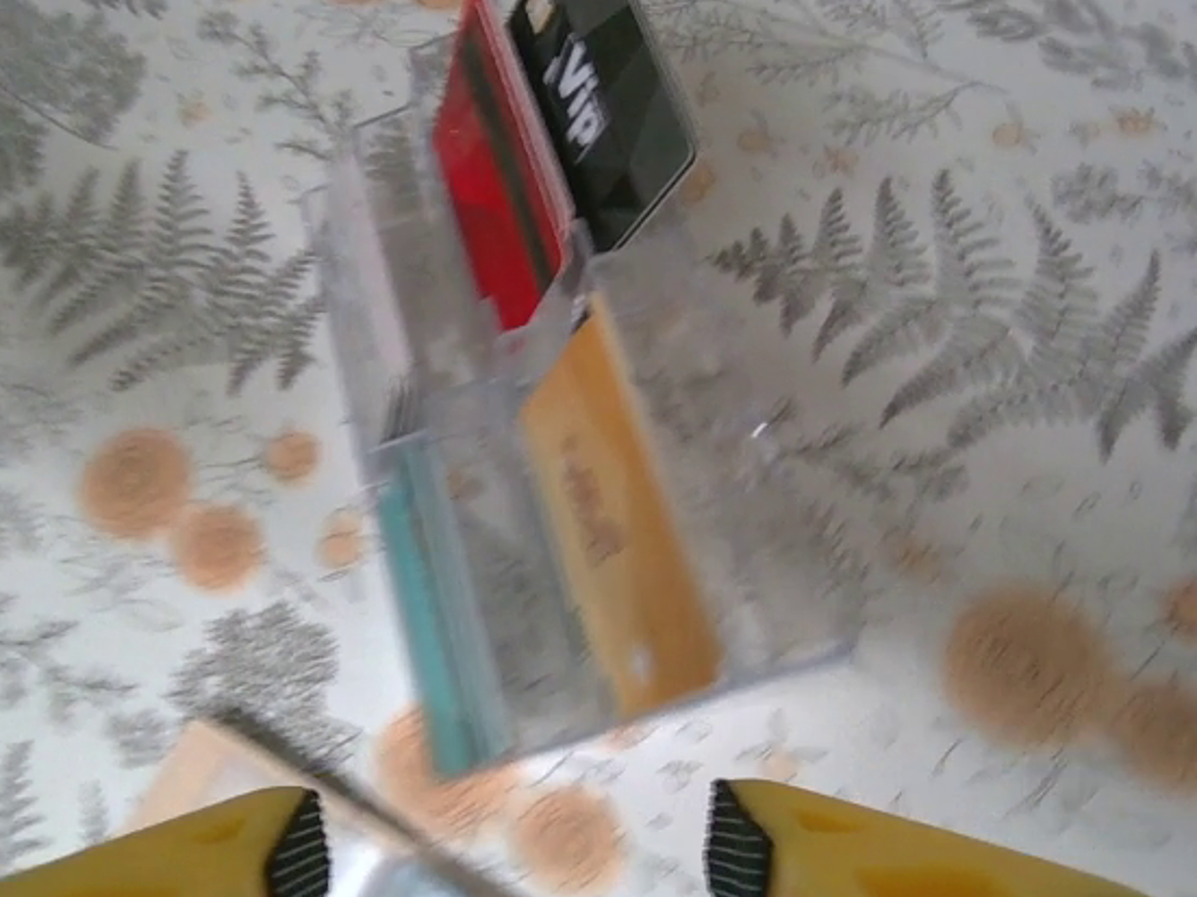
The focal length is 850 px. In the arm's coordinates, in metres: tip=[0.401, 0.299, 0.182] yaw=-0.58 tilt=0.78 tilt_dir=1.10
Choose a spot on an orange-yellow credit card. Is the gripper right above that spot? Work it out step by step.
Orange-yellow credit card: pixel (622, 533)
Going straight down, the gripper lands at: (572, 807)
Offset right in the image ≈ 0.016 m
Offset up in the image ≈ 0.058 m
Image right, in the arm's axes = (cos(yaw), sin(yaw)) = (cos(-0.58), sin(-0.58)) = (0.836, -0.548)
Image up, in the arm's axes = (-sin(yaw), cos(yaw)) = (0.548, 0.836)
Move = offset right * image right + offset up * image up = 0.016 * (0.836, -0.548) + 0.058 * (0.548, 0.836) = (0.045, 0.040) m
Target = tip + move = (0.401, 0.299) + (0.045, 0.040) = (0.446, 0.339) m
Distance to move = sqrt(0.045^2 + 0.040^2) = 0.060 m
Lined up (within 0.02 m)? 0.060 >= 0.02, so no
